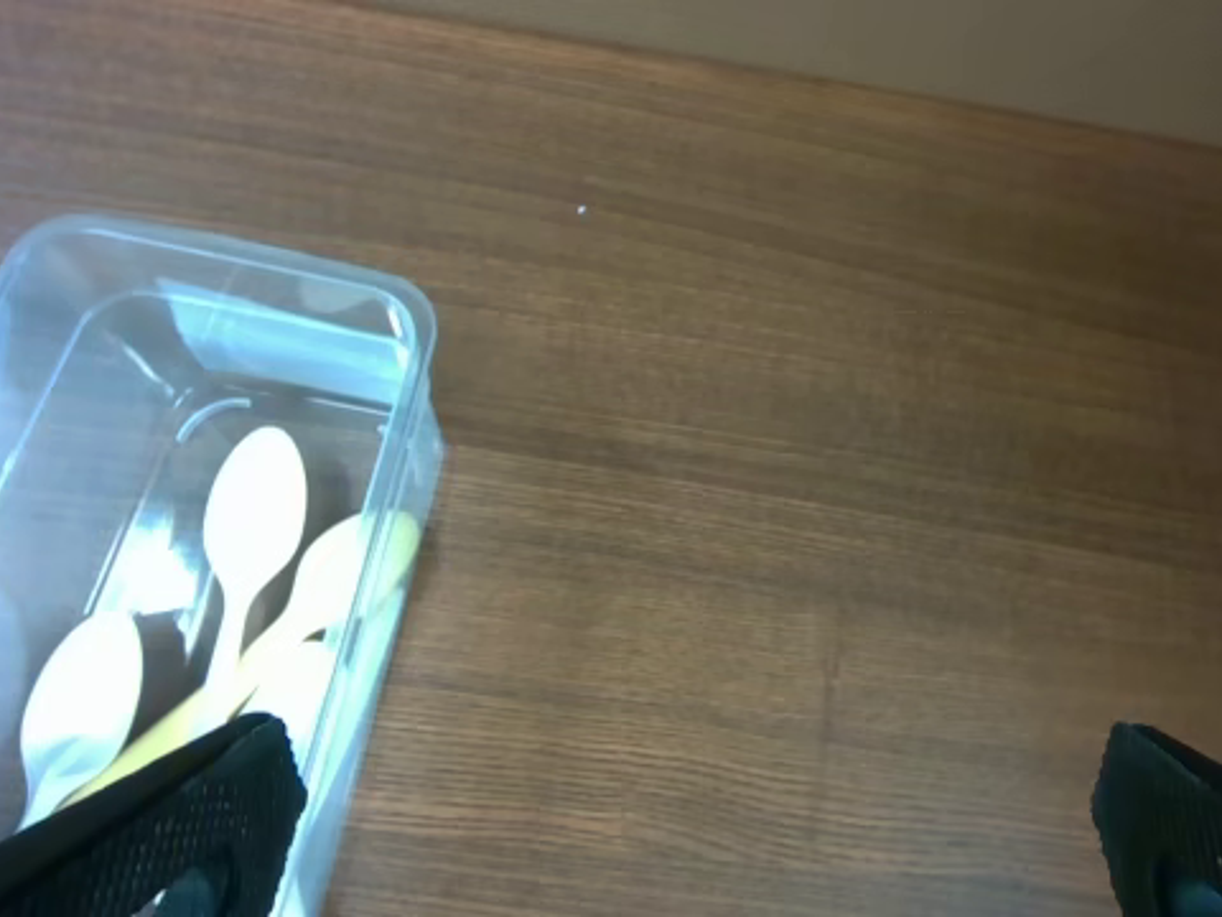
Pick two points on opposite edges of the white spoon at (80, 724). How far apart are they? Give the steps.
Physical span ~ 3.5 cm
Endpoints: (26, 706), (123, 739)
Span in the image = sqrt((123 - 26)**2 + (739 - 706)**2) = 102 px
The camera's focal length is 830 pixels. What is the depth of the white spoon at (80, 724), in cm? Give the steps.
Depth = focal length * physical span / span in the image = 830 * 3.5 / 102 = 28.5 cm
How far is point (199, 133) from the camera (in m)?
0.390
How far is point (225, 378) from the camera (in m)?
0.339
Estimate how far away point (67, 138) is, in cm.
38.1
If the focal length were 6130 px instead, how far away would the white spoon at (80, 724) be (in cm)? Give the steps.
Depth = focal length * physical span / span in the image = 6130 * 3.5 / 102 = 210.3 cm
